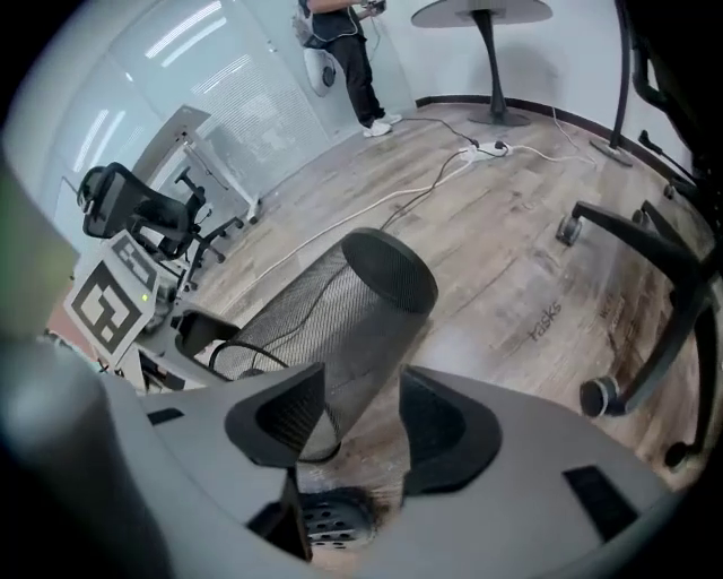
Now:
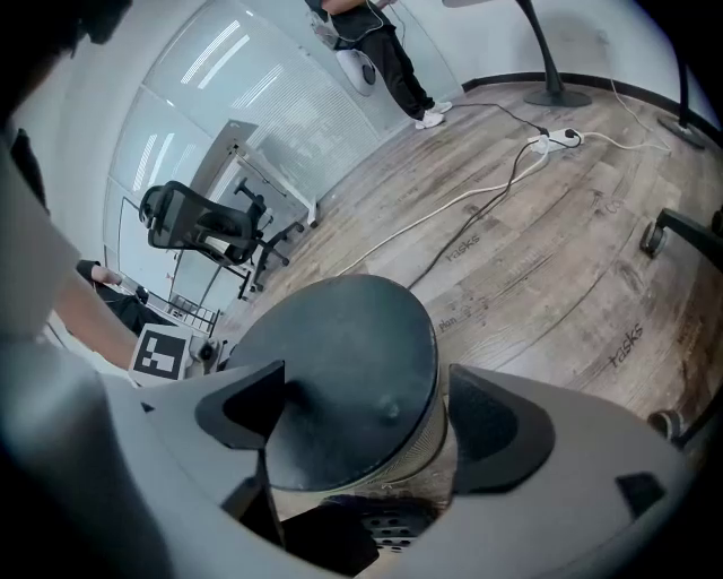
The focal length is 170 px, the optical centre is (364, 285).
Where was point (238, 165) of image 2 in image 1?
[184, 153]
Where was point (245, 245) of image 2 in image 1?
[180, 239]
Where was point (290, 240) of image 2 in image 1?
[229, 236]
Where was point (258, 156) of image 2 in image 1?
[205, 146]
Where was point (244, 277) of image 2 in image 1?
[178, 276]
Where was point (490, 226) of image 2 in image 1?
[411, 221]
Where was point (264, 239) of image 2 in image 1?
[201, 233]
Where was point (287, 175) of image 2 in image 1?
[233, 169]
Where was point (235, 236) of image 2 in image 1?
[171, 228]
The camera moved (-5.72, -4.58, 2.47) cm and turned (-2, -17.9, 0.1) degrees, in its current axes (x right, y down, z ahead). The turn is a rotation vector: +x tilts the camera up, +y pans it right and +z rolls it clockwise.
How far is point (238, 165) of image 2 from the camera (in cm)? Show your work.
Match in image 1: (184, 153)
Lens distortion: too large to triangulate
Depth ≈ 112.1 cm
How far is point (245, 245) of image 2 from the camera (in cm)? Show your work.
Match in image 1: (180, 239)
Lens distortion: too large to triangulate
Depth ≈ 98.8 cm
